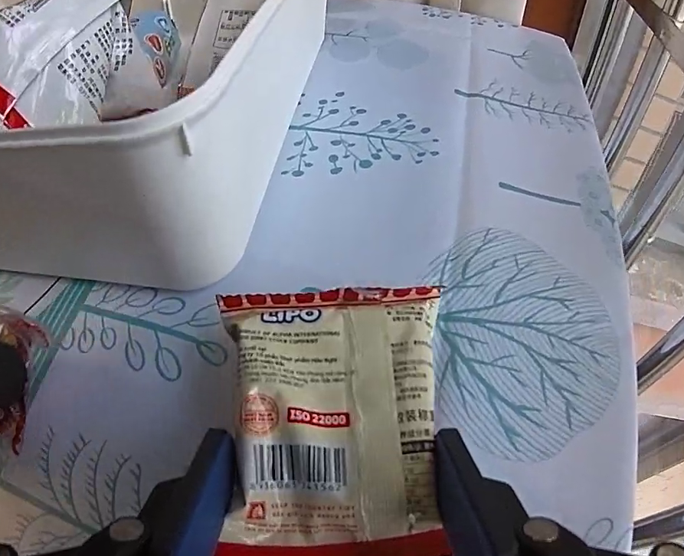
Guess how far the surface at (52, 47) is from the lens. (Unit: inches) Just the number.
5.1
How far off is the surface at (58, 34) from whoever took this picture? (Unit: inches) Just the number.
5.1
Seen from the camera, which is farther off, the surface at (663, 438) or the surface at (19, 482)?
surface at (663, 438)
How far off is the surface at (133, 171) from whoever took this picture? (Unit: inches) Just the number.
4.5
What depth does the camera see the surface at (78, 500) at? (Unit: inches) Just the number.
5.1
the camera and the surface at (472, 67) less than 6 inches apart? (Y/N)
N
